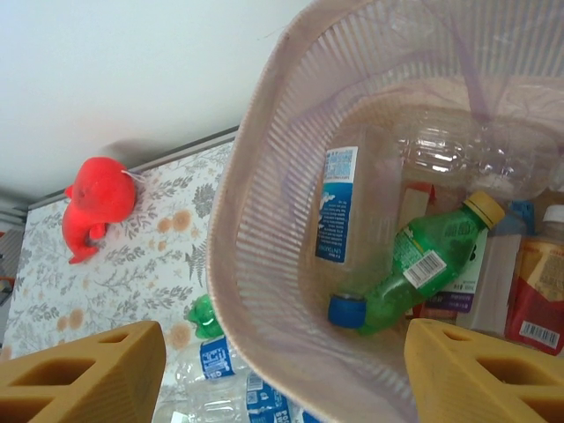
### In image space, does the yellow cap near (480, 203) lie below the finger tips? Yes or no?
No.

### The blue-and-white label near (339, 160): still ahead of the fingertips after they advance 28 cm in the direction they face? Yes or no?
No.

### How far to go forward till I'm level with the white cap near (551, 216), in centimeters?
20.4

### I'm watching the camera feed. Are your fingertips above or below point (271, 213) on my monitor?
Below.

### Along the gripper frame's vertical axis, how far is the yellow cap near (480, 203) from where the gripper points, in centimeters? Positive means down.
4.9

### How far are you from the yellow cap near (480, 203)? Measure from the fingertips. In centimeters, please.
25.5

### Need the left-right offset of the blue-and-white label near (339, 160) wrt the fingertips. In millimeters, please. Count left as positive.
-44

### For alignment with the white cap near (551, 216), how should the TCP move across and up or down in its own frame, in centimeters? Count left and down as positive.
[-23.8, 6.8]

